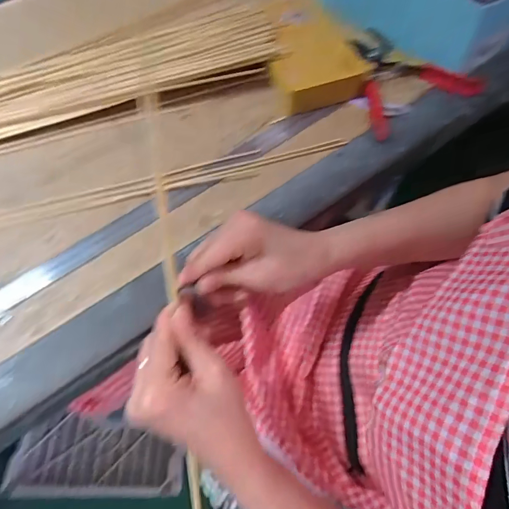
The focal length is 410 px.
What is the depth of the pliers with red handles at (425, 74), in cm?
53.5
